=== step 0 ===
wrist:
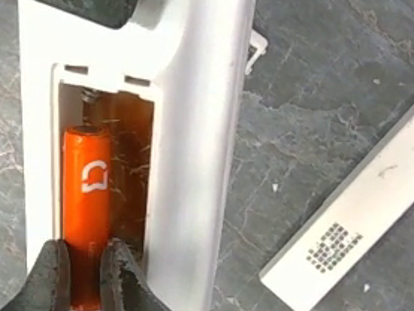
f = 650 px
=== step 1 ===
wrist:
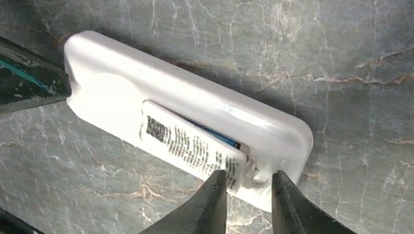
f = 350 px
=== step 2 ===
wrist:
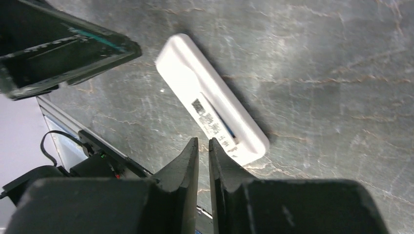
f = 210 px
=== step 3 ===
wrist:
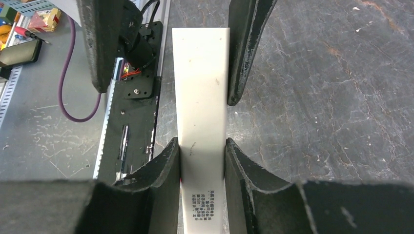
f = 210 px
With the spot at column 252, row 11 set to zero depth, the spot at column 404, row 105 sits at 21 cm.
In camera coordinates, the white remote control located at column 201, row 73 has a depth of 11 cm.
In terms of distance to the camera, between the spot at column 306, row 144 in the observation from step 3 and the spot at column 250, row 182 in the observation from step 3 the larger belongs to the spot at column 306, row 144 in the observation from step 3.
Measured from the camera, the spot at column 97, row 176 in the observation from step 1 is 25 cm away.
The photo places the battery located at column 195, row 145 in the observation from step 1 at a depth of 16 cm.
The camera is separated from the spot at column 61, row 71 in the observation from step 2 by 15 cm.
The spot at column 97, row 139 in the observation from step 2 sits 42 cm from the camera.
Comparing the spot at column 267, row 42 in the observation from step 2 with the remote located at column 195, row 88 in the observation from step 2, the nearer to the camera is the spot at column 267, row 42 in the observation from step 2.
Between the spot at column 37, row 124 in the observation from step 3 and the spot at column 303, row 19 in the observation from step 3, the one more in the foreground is the spot at column 303, row 19 in the observation from step 3.
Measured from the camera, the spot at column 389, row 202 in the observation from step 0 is 34 cm away.
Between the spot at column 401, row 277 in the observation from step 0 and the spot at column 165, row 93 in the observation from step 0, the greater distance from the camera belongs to the spot at column 401, row 277 in the observation from step 0.
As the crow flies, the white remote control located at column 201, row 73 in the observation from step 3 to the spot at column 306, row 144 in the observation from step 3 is 28 cm.
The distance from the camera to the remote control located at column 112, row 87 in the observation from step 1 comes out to 18 cm.
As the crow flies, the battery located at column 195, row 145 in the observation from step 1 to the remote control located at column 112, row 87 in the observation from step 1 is 5 cm.
